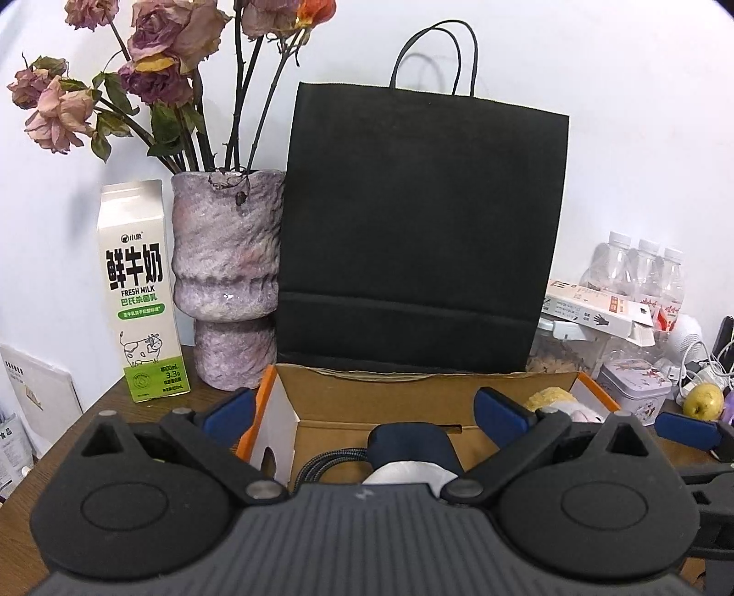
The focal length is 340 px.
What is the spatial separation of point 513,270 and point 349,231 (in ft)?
0.500

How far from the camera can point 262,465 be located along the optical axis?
0.704ft

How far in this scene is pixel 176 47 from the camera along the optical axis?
16.6cm

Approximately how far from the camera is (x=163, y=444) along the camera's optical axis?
3.05 inches

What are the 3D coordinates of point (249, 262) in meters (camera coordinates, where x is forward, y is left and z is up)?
(0.310, 0.110, 0.041)

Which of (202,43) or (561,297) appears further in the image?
(561,297)

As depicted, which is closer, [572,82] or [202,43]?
[202,43]

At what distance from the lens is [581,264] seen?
1.311 ft

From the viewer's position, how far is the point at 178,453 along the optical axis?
7.5cm

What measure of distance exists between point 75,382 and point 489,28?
987 millimetres

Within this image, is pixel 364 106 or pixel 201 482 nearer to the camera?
pixel 201 482

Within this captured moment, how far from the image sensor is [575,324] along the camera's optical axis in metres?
0.306

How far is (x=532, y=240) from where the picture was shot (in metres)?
0.279

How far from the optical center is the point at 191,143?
26.8 centimetres

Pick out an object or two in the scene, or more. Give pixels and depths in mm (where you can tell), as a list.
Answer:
- braided cable [328, 461]
- brown wooden table [82, 421]
- upright milk carton [137, 288]: 282 mm
- open cardboard box [390, 394]: 316 mm

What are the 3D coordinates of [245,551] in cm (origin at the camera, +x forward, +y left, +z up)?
(4.1, 1.9, -3.9)

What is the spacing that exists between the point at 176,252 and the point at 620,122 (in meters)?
0.577

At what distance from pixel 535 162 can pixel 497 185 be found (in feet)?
0.138
